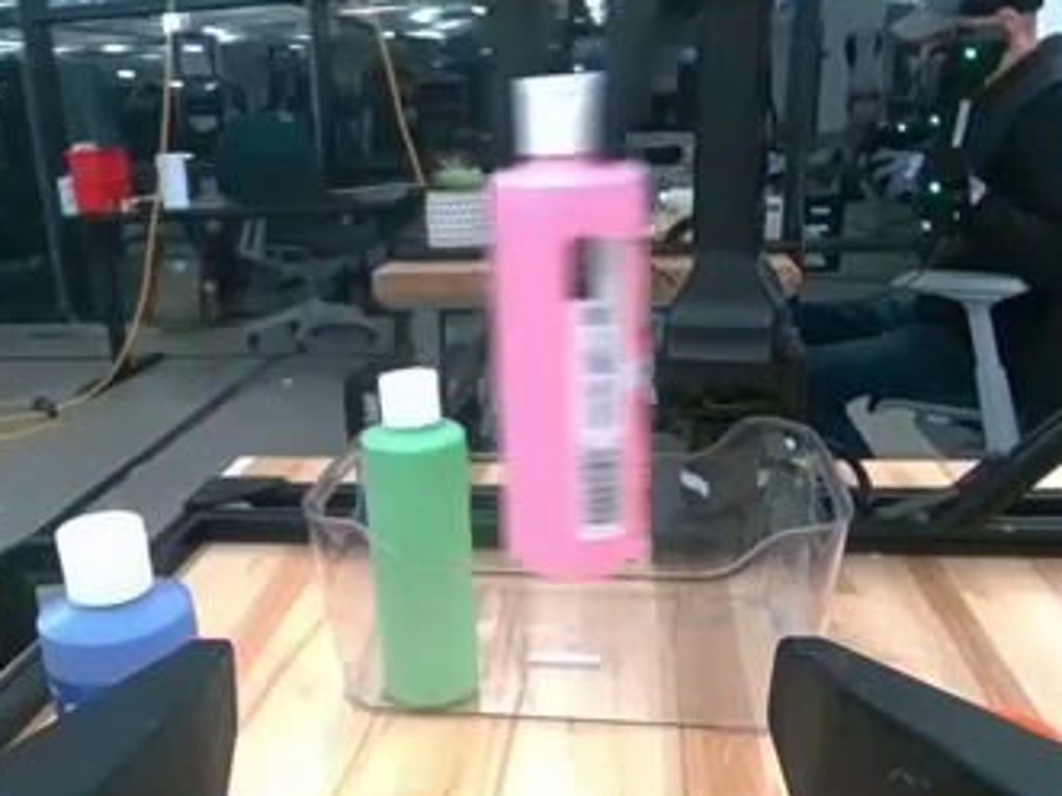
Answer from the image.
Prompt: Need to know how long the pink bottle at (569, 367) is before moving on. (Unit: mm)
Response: about 163 mm

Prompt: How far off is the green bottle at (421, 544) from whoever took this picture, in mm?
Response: about 480 mm

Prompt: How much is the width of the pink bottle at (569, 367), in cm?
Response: about 4.9 cm

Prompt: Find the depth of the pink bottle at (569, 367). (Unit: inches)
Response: about 13.2 in

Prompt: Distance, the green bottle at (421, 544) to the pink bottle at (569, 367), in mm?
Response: about 165 mm

